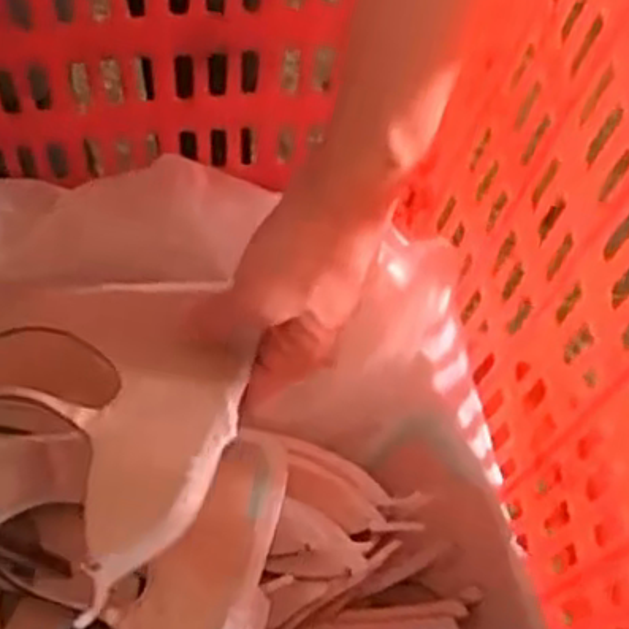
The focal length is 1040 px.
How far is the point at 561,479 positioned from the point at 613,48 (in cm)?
16.9

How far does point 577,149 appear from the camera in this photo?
423 millimetres

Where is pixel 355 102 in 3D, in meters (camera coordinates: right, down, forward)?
(0.015, -0.079, 0.410)

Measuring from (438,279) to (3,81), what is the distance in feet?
0.793

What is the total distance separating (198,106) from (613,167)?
250 mm

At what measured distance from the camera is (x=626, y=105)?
38.2 cm

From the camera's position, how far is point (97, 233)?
577 millimetres

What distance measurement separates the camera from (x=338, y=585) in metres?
0.515

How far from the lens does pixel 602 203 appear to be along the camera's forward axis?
1.315 ft

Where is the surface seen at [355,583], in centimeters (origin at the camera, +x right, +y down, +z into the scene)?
(2.1, 13.5, 51.9)

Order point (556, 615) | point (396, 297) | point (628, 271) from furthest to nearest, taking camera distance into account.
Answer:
point (396, 297), point (556, 615), point (628, 271)

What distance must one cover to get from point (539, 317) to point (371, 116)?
0.409ft

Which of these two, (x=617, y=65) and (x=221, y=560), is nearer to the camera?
(x=617, y=65)

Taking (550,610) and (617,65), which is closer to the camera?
(617,65)

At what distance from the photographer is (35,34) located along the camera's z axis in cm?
50.0

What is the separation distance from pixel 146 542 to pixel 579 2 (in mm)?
260

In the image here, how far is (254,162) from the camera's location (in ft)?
1.976

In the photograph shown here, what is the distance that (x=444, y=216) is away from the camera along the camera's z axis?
59.2 centimetres

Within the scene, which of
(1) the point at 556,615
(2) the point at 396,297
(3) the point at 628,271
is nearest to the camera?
(3) the point at 628,271

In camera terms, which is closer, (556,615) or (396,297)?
(556,615)

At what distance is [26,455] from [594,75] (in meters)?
0.327

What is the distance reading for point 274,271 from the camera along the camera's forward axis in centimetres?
42.8

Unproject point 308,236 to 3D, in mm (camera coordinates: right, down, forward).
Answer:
(-3, -30, 418)
